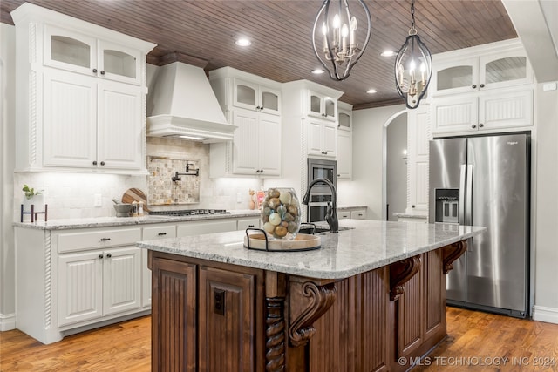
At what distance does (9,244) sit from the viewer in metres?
3.66

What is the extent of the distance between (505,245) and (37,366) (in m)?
3.99

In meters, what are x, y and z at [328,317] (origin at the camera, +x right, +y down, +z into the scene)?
(0.24, 0.64, 2.07)

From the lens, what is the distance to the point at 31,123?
3.46 metres

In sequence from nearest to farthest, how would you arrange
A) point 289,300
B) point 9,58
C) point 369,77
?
1. point 289,300
2. point 9,58
3. point 369,77

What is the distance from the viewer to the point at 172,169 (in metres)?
4.91

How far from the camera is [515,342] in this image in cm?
337

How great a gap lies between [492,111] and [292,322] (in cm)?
345

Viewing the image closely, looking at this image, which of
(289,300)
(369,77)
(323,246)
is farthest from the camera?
(369,77)

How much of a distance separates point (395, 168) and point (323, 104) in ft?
9.65

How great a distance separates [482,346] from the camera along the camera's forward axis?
330 cm

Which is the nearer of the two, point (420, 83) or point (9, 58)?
point (420, 83)

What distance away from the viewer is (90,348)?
126 inches

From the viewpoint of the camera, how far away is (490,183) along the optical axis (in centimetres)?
410

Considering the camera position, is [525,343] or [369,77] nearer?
[525,343]

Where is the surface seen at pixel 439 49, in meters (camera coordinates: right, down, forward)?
(1.66, -1.41, 4.43)

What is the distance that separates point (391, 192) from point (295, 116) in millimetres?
3494

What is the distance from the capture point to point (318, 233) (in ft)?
9.68

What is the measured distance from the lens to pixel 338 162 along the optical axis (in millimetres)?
6895

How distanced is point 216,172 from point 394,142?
4.49 meters

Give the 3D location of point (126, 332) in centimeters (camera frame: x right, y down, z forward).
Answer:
(-127, 122, 358)

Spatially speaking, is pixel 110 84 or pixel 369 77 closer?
pixel 110 84

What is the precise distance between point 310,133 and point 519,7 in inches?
133
